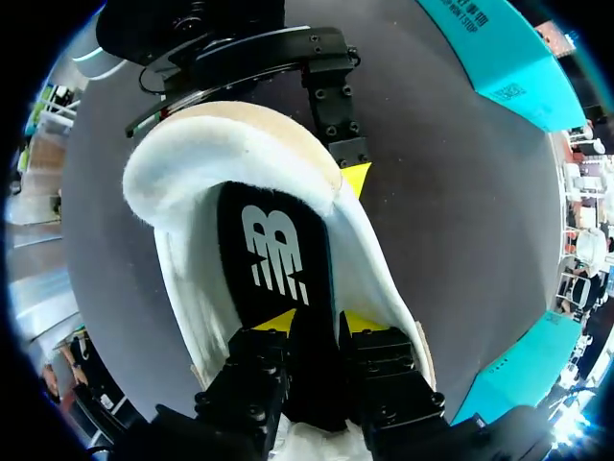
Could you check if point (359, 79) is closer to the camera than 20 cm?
yep
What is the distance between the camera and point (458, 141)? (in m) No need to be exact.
0.15 m
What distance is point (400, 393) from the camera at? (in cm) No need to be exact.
5 cm
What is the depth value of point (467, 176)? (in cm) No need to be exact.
16 cm
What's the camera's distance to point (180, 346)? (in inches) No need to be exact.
6 in
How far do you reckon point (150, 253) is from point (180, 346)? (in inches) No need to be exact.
4 in
